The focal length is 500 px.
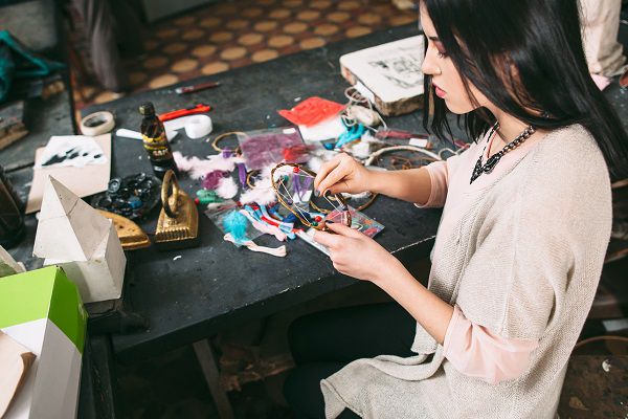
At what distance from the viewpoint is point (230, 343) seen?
6.61 feet

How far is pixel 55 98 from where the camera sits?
2264mm

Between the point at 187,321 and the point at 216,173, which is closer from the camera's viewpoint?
the point at 187,321

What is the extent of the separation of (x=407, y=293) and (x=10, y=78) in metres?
2.13

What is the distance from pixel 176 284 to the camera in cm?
127

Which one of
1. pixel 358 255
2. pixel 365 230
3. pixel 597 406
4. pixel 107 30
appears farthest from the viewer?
pixel 107 30

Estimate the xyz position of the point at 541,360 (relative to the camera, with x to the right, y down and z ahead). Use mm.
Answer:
(473, 314, 1030)

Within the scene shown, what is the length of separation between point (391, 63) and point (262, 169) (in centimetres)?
71

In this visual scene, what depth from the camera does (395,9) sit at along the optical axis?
4535mm

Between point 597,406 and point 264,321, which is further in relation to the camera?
point 264,321

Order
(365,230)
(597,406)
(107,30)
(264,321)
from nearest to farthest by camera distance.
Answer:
(365,230) → (597,406) → (264,321) → (107,30)

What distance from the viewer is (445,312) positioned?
1032 millimetres

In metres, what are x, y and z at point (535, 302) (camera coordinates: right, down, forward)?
(0.39, 0.16, 0.88)

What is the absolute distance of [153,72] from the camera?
405 centimetres

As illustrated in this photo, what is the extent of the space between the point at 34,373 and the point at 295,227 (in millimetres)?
727

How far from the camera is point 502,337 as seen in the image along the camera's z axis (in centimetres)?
93

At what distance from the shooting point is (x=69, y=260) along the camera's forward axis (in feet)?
3.68

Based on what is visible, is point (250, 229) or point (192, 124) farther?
point (192, 124)

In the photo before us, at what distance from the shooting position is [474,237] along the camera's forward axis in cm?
105

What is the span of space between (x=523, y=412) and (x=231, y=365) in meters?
1.16

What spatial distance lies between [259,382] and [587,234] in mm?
1438

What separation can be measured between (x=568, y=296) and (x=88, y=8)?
3609 millimetres

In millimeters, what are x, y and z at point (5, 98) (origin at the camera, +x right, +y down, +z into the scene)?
(-1367, -490, 2199)
